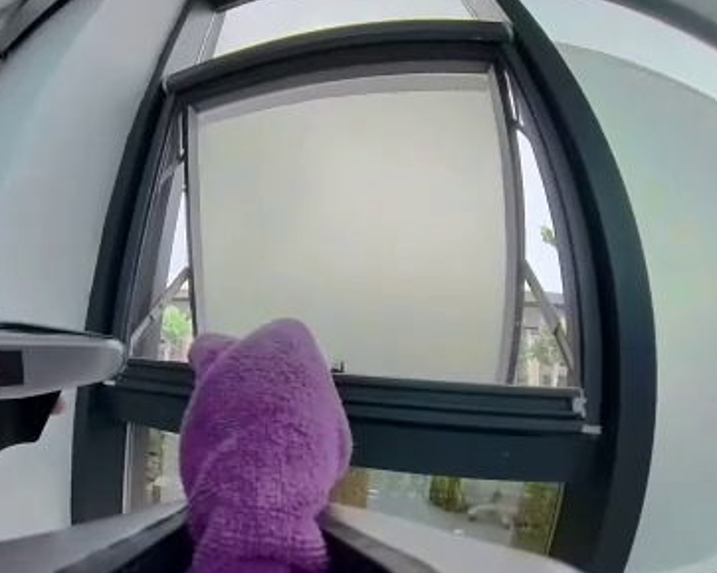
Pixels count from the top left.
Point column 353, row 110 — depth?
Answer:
0.728 m
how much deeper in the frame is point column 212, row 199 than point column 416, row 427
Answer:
0.341 m
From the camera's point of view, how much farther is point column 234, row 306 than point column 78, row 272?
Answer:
0.291 m
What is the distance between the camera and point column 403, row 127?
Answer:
0.718 m
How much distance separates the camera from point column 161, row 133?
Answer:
0.603 m
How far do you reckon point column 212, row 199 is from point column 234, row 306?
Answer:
0.298 m
